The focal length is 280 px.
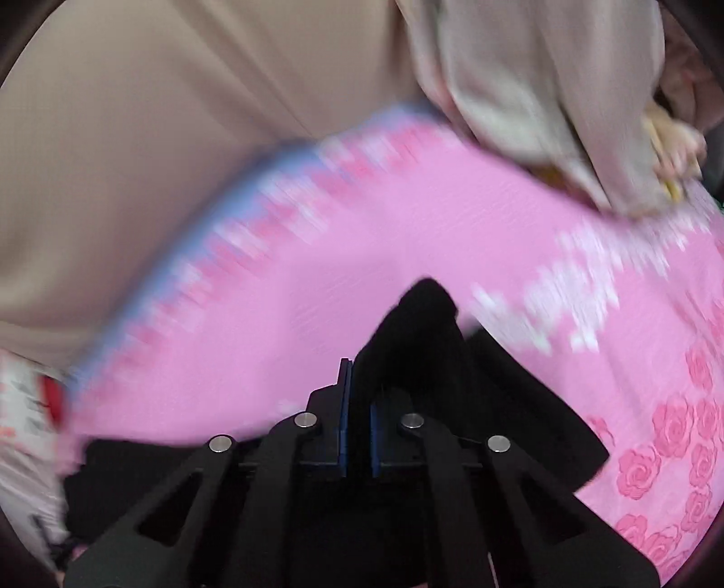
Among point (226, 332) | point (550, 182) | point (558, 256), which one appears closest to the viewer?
point (558, 256)

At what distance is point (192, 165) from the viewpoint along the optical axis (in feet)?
1.004

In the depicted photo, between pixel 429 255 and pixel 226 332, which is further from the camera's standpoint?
pixel 226 332

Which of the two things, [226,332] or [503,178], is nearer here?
[503,178]

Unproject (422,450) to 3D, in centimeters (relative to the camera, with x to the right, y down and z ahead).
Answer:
(1.7, 4.1, 6.8)

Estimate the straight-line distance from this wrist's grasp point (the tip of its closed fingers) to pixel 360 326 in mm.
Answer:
85

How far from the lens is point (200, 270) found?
0.375 m

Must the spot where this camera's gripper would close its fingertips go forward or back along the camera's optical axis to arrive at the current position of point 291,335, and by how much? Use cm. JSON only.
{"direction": "forward", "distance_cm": 10.9}

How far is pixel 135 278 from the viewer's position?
0.395 m

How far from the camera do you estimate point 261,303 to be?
0.279m

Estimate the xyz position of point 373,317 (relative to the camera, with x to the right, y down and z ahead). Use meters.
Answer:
(0.010, 0.013, 0.212)

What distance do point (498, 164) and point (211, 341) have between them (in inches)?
14.64

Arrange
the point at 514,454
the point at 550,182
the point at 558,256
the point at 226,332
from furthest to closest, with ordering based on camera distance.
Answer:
the point at 226,332 → the point at 550,182 → the point at 558,256 → the point at 514,454

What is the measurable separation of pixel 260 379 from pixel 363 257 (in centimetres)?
14.2

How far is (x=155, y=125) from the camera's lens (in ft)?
0.735

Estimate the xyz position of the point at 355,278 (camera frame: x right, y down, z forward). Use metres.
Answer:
(-0.004, -0.019, 0.239)

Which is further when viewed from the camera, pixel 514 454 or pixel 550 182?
pixel 550 182

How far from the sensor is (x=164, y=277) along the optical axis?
1.382ft

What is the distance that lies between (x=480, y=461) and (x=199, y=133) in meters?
0.417

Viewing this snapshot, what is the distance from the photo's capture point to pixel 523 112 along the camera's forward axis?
0.190m

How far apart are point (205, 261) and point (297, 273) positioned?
0.683ft

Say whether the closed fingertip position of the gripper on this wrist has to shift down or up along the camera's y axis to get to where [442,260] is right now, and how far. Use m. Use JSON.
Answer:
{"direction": "up", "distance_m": 0.068}

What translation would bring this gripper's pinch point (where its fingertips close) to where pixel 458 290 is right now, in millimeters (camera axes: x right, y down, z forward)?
(70, -44, 65)

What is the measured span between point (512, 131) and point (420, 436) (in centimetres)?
28.2

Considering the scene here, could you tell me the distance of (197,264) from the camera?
0.385 metres

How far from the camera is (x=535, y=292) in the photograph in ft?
0.550

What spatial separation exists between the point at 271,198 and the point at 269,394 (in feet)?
0.951
